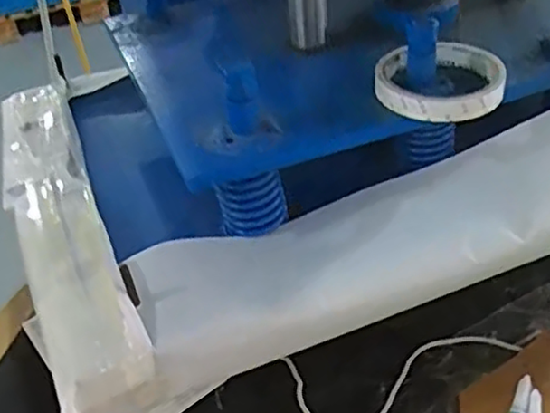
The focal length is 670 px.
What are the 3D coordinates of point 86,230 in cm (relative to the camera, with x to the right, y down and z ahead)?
(-13.3, 1.7, 47.7)

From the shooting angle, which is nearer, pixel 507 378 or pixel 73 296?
pixel 73 296

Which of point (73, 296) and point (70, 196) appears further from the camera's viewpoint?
point (70, 196)

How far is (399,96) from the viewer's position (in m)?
0.452

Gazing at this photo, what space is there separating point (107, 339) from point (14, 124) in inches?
11.99

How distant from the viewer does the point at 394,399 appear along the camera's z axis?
0.546m

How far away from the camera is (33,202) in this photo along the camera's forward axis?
1.750 feet

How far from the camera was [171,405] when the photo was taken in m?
0.552

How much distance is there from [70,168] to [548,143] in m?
0.366

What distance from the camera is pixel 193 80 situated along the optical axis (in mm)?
528

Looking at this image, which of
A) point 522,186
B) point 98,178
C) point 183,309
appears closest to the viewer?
point 183,309

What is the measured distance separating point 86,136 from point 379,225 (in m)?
0.320

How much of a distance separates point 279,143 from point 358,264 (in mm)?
96

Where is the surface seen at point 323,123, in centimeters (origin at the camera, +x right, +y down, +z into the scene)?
(3.4, -5.8, 46.8)

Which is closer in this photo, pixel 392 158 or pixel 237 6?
pixel 392 158

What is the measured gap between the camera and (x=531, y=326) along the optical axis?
584 mm

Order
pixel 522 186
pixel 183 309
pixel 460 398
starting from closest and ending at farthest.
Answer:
pixel 183 309 < pixel 522 186 < pixel 460 398

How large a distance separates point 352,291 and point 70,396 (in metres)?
0.184

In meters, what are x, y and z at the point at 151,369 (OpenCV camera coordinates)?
(-0.075, 0.099, 0.413)

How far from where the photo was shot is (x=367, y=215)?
0.469 metres

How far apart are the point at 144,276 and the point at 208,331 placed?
0.057 m

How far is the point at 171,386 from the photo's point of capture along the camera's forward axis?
42.5cm

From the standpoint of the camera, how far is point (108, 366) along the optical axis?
40.6 cm
